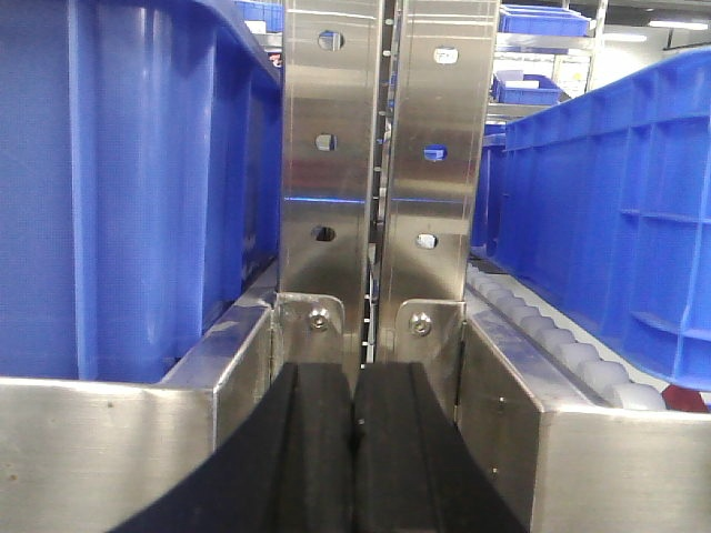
**Going by depth from the camera, is the spot at (x=433, y=333) the nearer one relative to the spot at (x=156, y=331)? Reply YES or NO.**
NO

**What's the spatial distance between the spot at (x=108, y=94) and the spot at (x=308, y=470) in centimetres? Answer in a sentence.**
A straight line from the spot at (x=108, y=94) to the spot at (x=308, y=470) would be 17cm long.

**What's the distance from my viewpoint to the spot at (x=308, y=470) in centimetres? Answer in a sentence.**
Seen from the camera, the spot at (x=308, y=470) lies at a depth of 8cm.

**Is the spot at (x=576, y=164) nearer the camera than the spot at (x=134, y=394), or is it the reverse? Answer in a sentence.**
Between the spot at (x=576, y=164) and the spot at (x=134, y=394), the one more in the foreground is the spot at (x=134, y=394).

**need distance the spot at (x=136, y=242) to the spot at (x=576, y=164)
[centimetres] Answer in a sentence.**
The Euclidean distance from the spot at (x=136, y=242) to the spot at (x=576, y=164) measures 28cm.

**distance from camera to the spot at (x=108, y=94) in centimetres? Answer in a sentence.**
From the look of it, the spot at (x=108, y=94) is 20cm from the camera.

